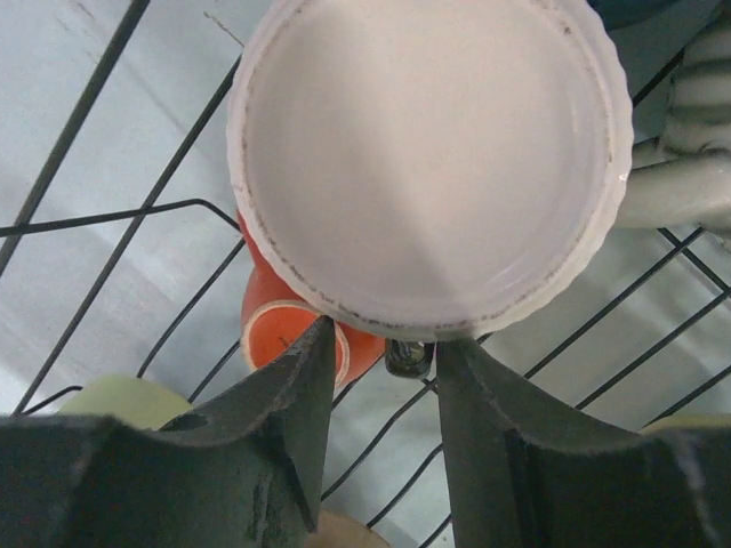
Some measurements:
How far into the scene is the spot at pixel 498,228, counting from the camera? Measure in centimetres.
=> About 9.6 centimetres from the camera.
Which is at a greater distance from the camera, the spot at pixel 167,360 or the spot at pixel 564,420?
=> Probably the spot at pixel 167,360.
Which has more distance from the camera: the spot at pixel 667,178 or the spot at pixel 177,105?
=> The spot at pixel 177,105 sits farther back.
